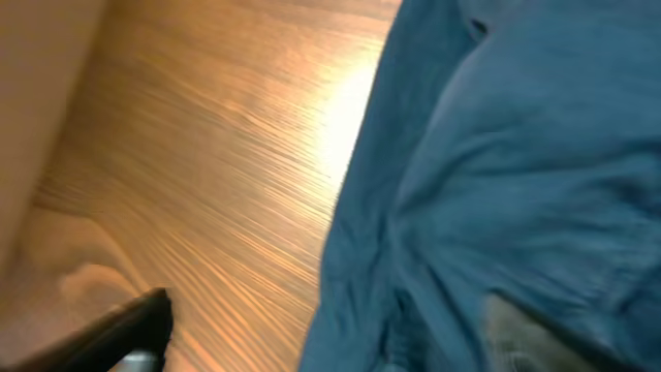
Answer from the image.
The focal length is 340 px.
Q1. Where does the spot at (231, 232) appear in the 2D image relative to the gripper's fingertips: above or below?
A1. Above.

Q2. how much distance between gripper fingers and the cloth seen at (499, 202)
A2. 161 millimetres.

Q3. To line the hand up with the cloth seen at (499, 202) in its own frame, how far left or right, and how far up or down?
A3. 108 millimetres right, 30 millimetres down.

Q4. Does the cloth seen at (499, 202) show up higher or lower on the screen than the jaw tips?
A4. Higher.

